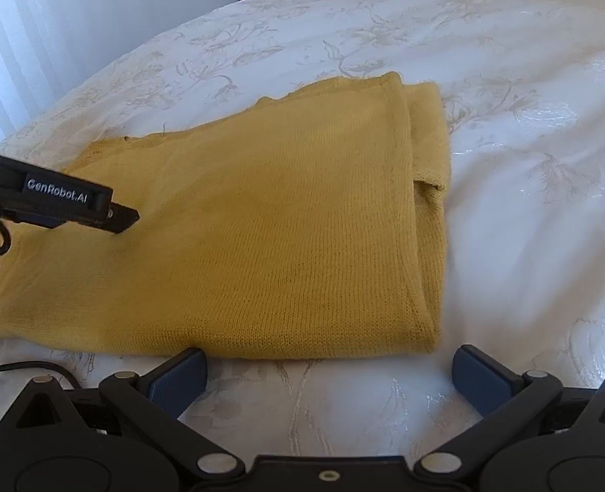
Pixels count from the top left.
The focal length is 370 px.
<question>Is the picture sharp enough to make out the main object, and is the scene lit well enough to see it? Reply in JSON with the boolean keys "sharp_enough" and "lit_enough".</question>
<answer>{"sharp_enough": true, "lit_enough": true}</answer>
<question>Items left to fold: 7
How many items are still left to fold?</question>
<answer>There are 7 items left to fold.</answer>
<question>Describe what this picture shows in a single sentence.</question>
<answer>A mustard-yellow knit fabric item lies folded on a white patterned cover, with a black gripper's jaws at the bottom and another black device reaching in from the left.</answer>
<question>By how much does the camera's distance to pixel (555, 47) exceed its distance to the white embroidered bedspread at (555, 184)? Roughly is fine.</question>
<answer>about 0.12 metres</answer>
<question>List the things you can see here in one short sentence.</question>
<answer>There is a folded mustard-yellow knit cloth, a white patterned cover, black gripper parts and a thin black cable.</answer>
